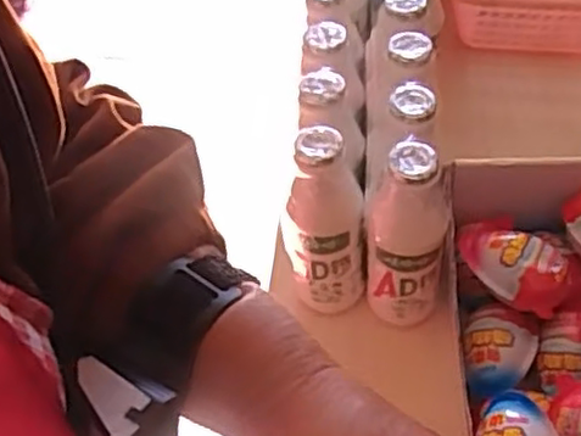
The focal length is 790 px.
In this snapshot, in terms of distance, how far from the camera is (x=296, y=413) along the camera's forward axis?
0.985 feet

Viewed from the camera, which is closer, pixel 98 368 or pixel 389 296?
pixel 98 368

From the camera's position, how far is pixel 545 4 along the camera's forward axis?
646 millimetres

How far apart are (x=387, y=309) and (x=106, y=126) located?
9.81 inches

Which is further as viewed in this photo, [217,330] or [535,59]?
[535,59]

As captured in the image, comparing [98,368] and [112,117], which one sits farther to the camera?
[112,117]

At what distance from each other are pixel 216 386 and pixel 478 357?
0.211m

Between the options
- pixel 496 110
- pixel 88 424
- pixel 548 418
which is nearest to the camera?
pixel 88 424

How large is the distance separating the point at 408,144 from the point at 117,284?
0.666 feet

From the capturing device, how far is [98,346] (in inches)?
13.10

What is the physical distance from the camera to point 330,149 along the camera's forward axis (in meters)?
0.465

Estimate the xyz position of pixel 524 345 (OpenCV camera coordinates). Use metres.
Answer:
(0.145, 0.079, 0.484)

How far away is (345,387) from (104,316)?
108mm

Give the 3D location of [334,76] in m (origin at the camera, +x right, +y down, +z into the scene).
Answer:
(0.028, -0.091, 0.503)

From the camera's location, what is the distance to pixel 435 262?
0.501 meters

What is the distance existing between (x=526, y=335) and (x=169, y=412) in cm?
26.3

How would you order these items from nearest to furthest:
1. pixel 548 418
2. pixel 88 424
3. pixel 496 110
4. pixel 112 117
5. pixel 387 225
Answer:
1. pixel 88 424
2. pixel 112 117
3. pixel 548 418
4. pixel 387 225
5. pixel 496 110

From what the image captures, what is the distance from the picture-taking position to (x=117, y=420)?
306 millimetres

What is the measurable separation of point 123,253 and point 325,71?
217 millimetres

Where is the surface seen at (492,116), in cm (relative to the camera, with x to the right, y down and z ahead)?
(17.4, -8.7, 67.1)

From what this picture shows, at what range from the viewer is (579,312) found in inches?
19.40

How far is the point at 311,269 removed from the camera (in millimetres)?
522

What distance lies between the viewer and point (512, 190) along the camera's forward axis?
1.730ft
